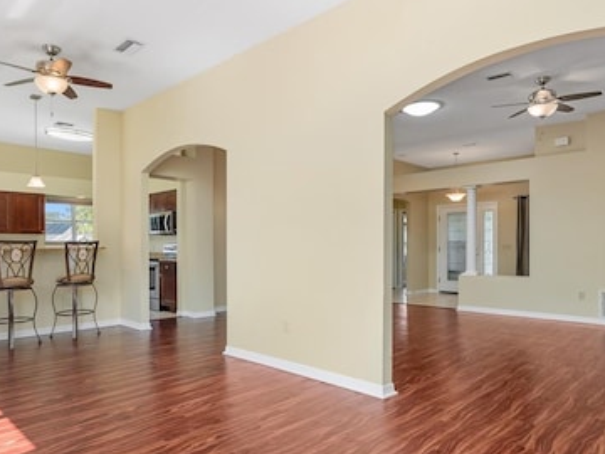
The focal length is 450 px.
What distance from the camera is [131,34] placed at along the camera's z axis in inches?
162

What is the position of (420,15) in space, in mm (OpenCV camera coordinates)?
(828, -1512, 3429)

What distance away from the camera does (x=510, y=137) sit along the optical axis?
8.28 m

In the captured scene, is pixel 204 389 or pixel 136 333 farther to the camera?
pixel 136 333

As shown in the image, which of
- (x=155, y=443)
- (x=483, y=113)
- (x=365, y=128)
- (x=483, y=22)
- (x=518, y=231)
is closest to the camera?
(x=155, y=443)

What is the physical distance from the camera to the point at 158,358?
14.7 ft

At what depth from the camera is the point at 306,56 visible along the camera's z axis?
416cm

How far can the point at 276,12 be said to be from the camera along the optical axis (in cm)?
397

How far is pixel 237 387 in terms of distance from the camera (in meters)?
3.62

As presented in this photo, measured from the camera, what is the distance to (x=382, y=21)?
3.65 m

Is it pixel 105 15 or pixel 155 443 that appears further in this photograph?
pixel 105 15

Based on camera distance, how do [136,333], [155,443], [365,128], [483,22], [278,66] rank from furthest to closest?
1. [136,333]
2. [278,66]
3. [365,128]
4. [483,22]
5. [155,443]

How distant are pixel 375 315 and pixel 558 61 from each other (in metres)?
3.40

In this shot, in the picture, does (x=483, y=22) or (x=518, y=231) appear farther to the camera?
(x=518, y=231)

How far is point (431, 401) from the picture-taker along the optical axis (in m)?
3.43

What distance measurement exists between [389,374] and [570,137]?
19.4 ft

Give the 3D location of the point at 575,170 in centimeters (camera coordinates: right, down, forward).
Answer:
(417, -84, 746)

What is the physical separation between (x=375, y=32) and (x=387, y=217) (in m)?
1.46

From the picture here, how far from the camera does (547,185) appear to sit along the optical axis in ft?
25.3

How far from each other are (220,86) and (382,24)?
1.99 m

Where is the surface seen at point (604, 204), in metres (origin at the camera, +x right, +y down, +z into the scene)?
(4.42, -0.31, 7.17)

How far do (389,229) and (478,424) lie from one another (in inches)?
59.1

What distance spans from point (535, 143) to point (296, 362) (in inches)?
246
